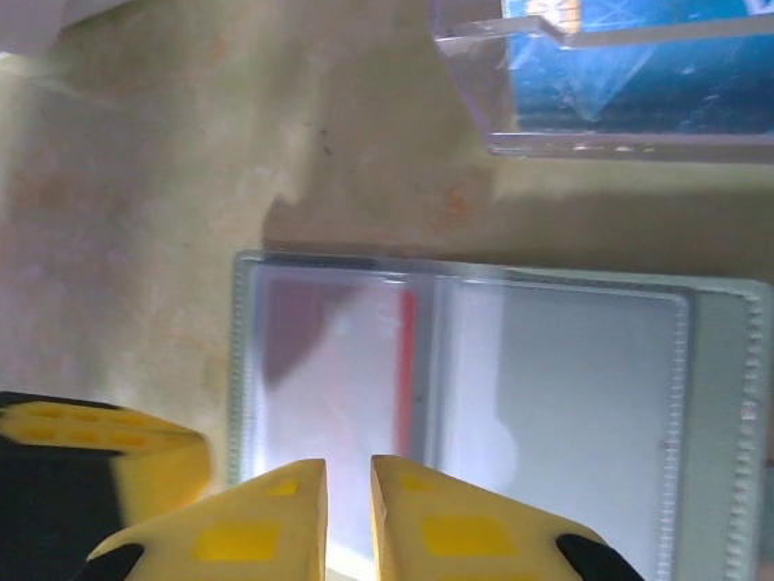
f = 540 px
**Question:** which way from the gripper is the holder near 719,411 in the image, left or right?
A) left
B) right
**Answer:** B) right

**Question:** If the goal is to move the gripper toward the blue card near 664,81, is the correct sideways direction left or right?
A) right
B) left
**Answer:** A) right

**Question:** is the blue card near 664,81 down or up from the holder near 719,411 in the photo? select one
A) down
B) up
**Answer:** B) up

**Question:** So if the arm pushes the gripper 2.6cm forward, do the fingertips end up past the blue card near 664,81 or not?
A) Yes
B) No
**Answer:** B) No

